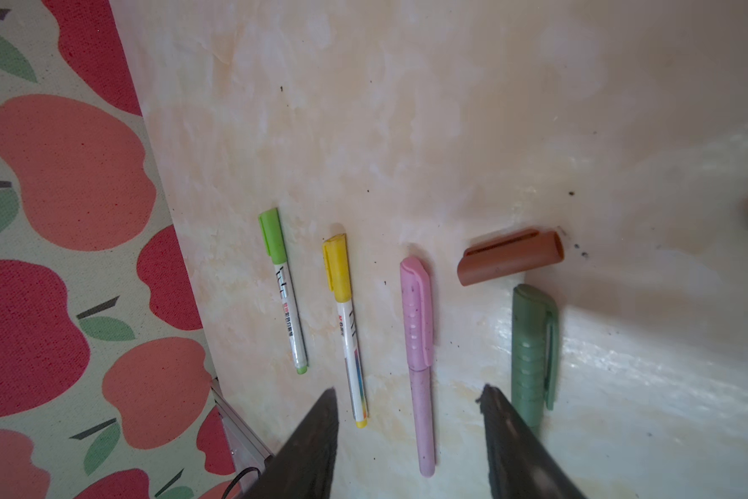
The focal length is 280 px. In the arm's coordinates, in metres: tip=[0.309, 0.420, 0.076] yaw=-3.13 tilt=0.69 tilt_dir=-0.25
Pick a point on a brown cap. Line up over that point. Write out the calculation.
Brown cap: at (511, 257)
Where the gripper would land: (480, 323)
Error right in the image ≈ 0.014 m
Error up in the image ≈ 0.038 m
Image right, in the arm's axes = (cos(yaw), sin(yaw)) = (cos(-3.13), sin(-3.13)) = (-1.000, -0.012)
Image up, in the arm's axes = (-sin(yaw), cos(yaw)) = (0.012, -1.000)
Move = error right × image right + error up × image up = 0.014 × (-1.000, -0.012) + 0.038 × (0.012, -1.000) = (-0.014, -0.038) m
Target = tip + move = (0.309, 0.420) + (-0.014, -0.038) = (0.295, 0.382) m
Length of the move = √((-0.014)² + (-0.038)²) = 0.040 m
Lined up before moving (within 0.02 m)? 0.040 ≥ 0.02, so no
